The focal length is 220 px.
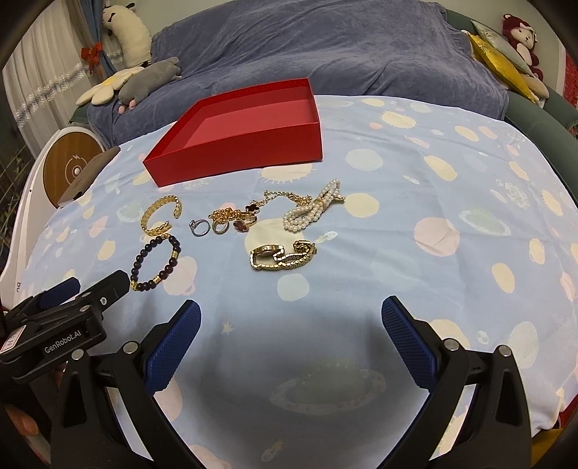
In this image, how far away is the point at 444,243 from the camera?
16.4 centimetres

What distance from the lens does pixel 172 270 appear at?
0.190 meters

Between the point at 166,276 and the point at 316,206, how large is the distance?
0.156 m

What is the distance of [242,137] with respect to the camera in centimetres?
23.0

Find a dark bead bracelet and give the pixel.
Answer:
[157, 263]

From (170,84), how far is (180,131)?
1006 mm

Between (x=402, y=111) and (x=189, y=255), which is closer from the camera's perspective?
(x=189, y=255)

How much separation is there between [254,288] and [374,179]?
0.553 feet

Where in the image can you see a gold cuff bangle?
(161, 216)

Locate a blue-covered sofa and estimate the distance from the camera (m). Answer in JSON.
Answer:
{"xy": [325, 53], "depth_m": 0.755}

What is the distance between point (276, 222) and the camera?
20.7 centimetres

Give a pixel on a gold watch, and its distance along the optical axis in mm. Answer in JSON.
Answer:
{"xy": [284, 256], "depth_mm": 177}

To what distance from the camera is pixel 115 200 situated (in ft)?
0.957

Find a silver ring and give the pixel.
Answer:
(199,227)

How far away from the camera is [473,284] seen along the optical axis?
13.5cm

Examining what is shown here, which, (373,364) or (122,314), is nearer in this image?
(373,364)

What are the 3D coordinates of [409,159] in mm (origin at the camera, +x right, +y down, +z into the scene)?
(152, -95, 241)

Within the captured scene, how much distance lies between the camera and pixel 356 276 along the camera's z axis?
16.2cm

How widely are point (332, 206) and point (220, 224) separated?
0.113 m

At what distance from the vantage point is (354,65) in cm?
65.7

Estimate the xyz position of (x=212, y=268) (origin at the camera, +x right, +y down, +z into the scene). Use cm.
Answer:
(-6.8, 3.0, 18.6)

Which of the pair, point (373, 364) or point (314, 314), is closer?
point (373, 364)

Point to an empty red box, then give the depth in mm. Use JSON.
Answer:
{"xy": [249, 144], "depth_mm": 237}
